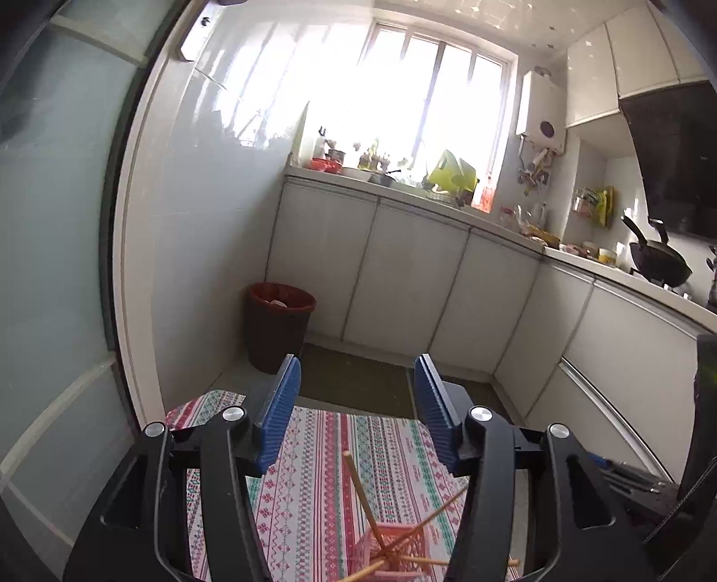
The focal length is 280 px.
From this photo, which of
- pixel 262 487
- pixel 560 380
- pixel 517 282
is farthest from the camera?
pixel 517 282

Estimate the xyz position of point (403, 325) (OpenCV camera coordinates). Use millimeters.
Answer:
(205, 149, 1230)

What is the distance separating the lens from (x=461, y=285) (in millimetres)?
1157

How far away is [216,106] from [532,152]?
1.792m

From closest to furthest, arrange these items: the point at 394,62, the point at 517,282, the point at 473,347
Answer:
the point at 517,282 → the point at 473,347 → the point at 394,62

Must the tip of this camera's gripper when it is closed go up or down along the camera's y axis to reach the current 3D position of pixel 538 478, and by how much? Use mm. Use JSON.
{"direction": "down", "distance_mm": 27}

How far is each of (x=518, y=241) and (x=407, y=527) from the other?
3.864ft

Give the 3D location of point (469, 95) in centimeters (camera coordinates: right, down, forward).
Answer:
(77.4, -137.1, 144.0)

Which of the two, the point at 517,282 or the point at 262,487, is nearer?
the point at 262,487

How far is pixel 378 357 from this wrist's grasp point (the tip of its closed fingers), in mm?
1200

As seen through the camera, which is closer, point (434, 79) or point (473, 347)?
point (473, 347)

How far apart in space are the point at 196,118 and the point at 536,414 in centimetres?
140.0

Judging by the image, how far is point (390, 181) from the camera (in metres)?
1.406

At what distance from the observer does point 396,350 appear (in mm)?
1277

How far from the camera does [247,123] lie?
1.975ft

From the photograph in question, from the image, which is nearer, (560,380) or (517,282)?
(560,380)

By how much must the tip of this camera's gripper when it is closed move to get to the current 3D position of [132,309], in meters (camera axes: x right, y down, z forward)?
(-0.299, -0.012, 0.145)

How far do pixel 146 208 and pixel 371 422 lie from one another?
1.823ft

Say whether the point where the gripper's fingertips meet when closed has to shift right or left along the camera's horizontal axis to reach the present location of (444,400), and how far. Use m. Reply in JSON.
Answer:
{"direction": "right", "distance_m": 0.033}

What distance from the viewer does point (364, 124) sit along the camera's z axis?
1545 mm

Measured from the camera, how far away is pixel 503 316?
1187 mm

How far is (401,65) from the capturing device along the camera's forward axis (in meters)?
1.414

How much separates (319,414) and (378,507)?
0.232 metres

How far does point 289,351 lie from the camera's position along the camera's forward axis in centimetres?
102.9

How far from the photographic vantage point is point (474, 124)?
59.01 inches

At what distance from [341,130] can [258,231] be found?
3.351ft

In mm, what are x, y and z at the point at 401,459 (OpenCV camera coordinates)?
(85, 327, 465)
